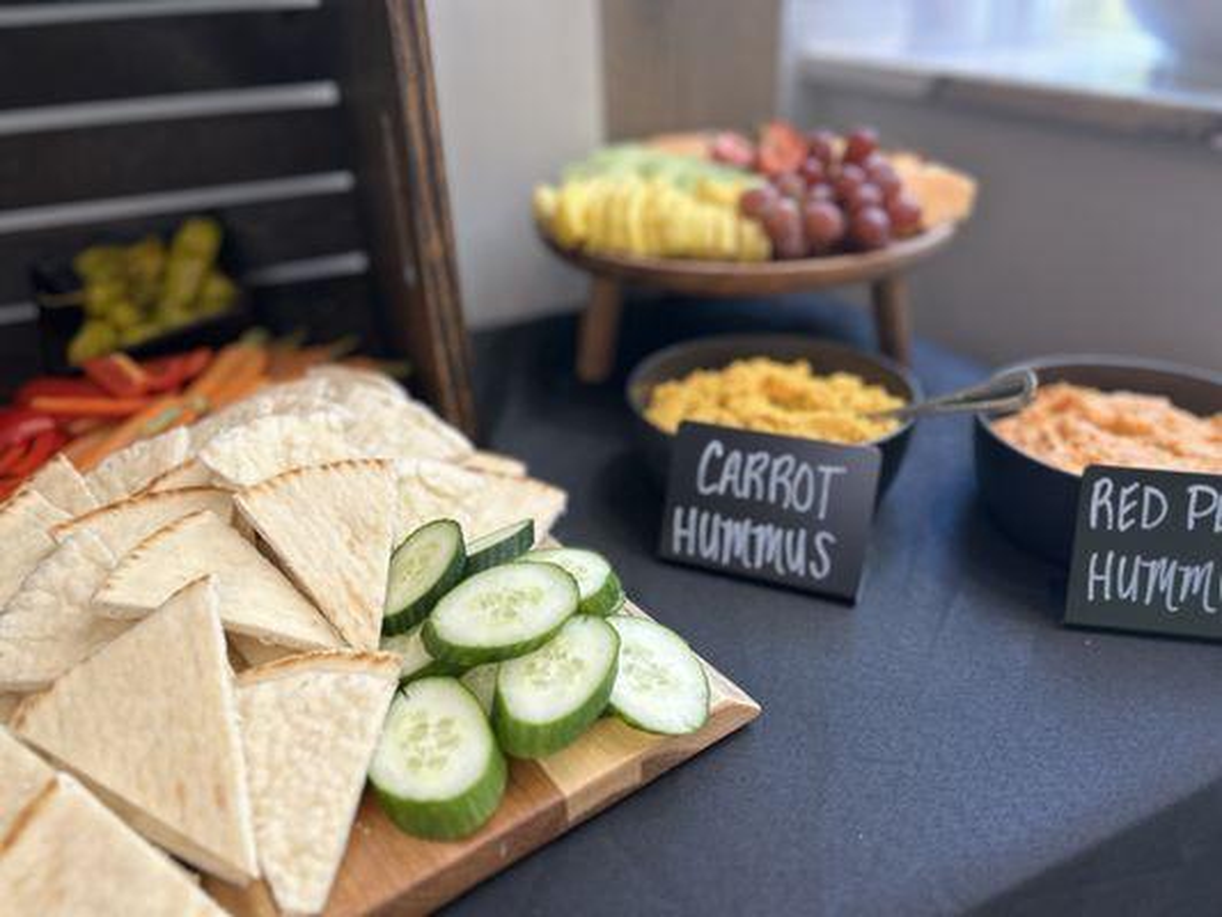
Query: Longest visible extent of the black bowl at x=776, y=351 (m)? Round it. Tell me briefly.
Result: It comes to about 0.20 m.
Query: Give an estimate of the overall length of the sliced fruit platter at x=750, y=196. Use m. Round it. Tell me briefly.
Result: 0.32 m end to end.
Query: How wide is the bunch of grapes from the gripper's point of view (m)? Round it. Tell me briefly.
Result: 0.12 m, roughly.
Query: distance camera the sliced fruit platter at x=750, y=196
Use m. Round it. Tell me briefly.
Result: 1.02 m or so.
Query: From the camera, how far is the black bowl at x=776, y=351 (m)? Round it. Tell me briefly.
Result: Estimated at 1.00 m.
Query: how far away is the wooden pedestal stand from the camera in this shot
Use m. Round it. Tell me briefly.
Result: Roughly 0.99 m from the viewpoint.
